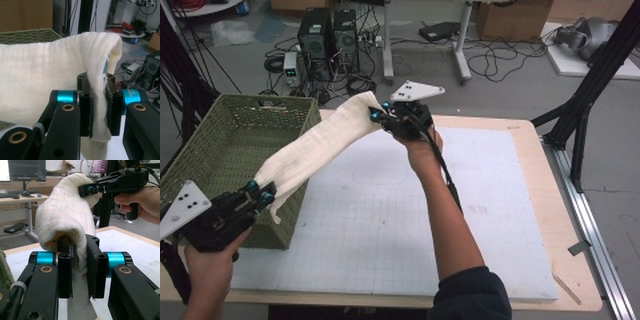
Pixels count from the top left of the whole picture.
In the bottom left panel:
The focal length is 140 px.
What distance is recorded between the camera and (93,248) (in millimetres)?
92

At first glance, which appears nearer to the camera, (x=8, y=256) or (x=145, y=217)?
(x=145, y=217)

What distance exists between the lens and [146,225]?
3249mm

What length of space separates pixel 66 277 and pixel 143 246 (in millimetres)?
616

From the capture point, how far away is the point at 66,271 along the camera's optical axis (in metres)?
0.080

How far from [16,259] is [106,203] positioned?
4.859ft

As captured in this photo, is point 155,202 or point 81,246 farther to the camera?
point 155,202

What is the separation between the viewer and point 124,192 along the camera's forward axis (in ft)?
0.988

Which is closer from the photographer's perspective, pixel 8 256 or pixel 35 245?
pixel 8 256

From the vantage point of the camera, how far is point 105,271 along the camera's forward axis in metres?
0.081

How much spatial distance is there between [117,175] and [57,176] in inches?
108.70

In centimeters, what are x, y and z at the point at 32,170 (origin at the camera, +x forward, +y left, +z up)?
(178.1, 60.2, 89.5)

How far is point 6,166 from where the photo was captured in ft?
4.807

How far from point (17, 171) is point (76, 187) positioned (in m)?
1.725

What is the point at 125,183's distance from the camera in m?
0.286

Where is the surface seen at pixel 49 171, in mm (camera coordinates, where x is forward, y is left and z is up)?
(2655, 572, 1287)

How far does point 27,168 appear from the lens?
1730 mm
